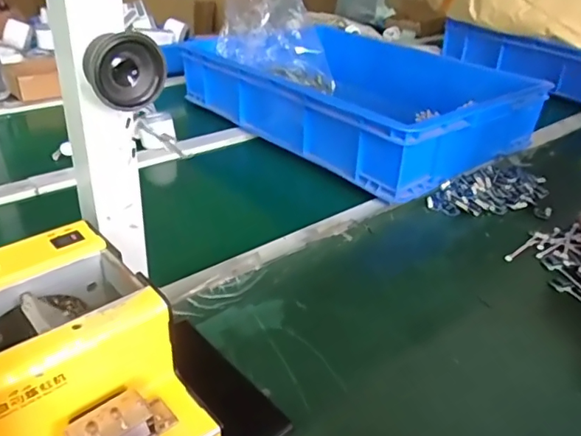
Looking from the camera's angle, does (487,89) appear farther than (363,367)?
Yes

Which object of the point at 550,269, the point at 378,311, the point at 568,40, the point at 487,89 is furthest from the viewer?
the point at 568,40

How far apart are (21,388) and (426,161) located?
0.610 meters

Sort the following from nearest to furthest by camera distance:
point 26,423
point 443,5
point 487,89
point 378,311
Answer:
point 26,423 → point 378,311 → point 487,89 → point 443,5

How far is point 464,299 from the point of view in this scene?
22.41 inches

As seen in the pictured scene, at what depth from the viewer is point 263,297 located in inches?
21.45

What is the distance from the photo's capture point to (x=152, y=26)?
122.9 centimetres

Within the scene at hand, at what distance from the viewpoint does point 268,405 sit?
429mm

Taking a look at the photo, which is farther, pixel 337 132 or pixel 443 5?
pixel 443 5

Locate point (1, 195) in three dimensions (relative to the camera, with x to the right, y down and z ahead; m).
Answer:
(-0.411, -0.032, 0.719)

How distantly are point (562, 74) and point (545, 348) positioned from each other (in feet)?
3.065

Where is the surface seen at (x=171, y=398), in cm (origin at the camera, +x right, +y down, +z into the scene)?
(-7.9, 12.0, 33.6)

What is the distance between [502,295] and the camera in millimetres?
576

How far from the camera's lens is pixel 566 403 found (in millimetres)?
462

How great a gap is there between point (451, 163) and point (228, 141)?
0.393m

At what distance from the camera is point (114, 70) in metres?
0.356

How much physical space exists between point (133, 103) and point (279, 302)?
0.885ft

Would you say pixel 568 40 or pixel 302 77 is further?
pixel 568 40

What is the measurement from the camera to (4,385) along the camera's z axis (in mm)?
266

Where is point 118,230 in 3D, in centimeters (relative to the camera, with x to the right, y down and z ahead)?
(-15.0, 1.1, 44.2)

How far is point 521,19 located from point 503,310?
3.138ft

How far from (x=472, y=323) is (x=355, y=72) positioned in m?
0.731

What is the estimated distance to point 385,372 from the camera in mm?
483
